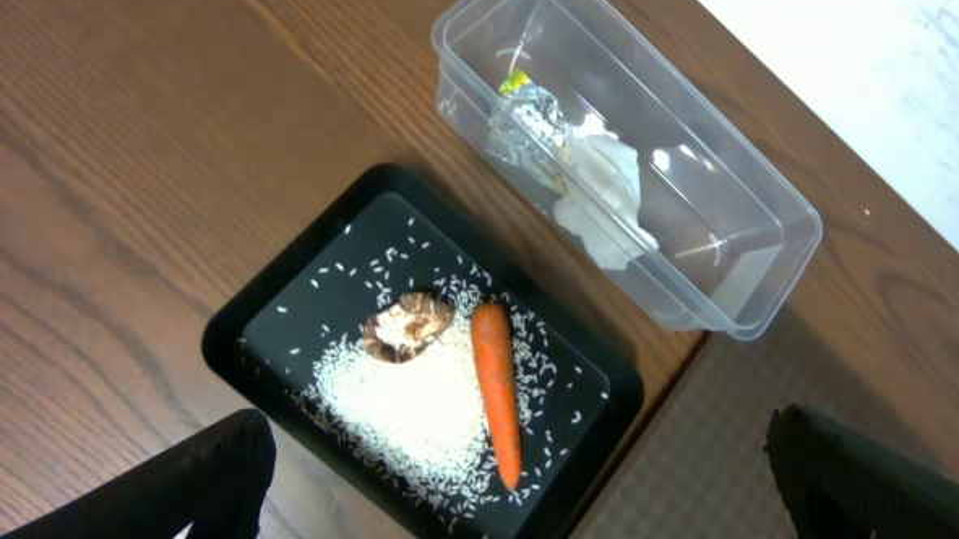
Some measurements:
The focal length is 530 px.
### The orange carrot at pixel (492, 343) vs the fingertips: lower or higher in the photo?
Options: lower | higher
higher

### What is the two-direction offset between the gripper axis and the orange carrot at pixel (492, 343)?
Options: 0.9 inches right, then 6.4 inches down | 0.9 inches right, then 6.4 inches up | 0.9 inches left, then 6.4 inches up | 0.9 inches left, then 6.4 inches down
0.9 inches left, then 6.4 inches down

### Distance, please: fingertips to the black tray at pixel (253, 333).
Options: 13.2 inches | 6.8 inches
13.2 inches

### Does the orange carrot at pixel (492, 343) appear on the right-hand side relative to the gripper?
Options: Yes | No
No

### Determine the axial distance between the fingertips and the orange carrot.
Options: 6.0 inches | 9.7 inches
9.7 inches

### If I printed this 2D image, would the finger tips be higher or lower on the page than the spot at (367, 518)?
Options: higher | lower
higher

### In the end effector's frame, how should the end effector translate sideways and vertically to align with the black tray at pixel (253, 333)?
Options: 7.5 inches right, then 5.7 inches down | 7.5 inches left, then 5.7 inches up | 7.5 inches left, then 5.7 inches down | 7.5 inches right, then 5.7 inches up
7.5 inches left, then 5.7 inches down

